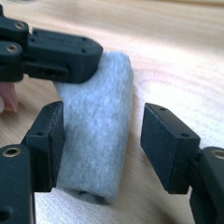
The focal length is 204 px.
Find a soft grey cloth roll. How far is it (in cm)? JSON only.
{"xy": [97, 126], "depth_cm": 8.9}
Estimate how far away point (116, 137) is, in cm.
8.6
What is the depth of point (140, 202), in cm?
10.1
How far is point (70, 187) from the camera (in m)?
0.085
